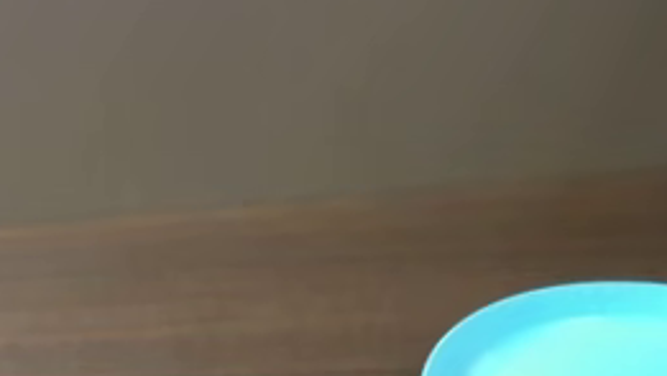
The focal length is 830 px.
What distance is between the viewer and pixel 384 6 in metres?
0.564

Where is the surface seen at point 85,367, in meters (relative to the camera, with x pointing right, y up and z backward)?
(-0.140, -0.101, -0.452)

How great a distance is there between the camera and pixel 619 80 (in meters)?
0.583

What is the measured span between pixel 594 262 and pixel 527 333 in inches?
4.17

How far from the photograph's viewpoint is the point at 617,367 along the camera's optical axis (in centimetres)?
39.8

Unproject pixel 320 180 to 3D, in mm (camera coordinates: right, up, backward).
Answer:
(-11, 5, -621)

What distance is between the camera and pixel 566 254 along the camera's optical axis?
51.4 cm

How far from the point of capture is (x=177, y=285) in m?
0.530

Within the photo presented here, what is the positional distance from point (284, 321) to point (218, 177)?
6.95 inches

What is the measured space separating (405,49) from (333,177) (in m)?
0.107

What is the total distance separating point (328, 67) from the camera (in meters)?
0.583

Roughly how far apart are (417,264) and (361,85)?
141mm

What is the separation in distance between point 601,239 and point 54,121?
38.7cm

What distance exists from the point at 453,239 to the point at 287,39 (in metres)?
0.176

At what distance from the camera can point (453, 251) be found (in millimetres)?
532

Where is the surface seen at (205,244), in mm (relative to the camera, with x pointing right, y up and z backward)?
(-91, -40, -576)

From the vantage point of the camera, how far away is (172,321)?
1.607ft

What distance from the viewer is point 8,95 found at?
59.8 cm
